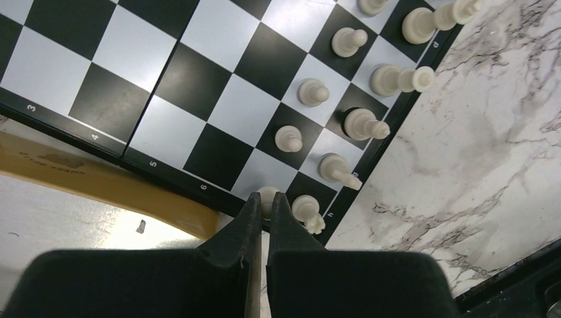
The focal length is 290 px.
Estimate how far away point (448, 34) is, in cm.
17.7
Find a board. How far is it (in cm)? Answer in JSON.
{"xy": [157, 83], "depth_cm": 15.4}
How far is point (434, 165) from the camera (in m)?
0.219
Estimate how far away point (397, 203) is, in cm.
22.2
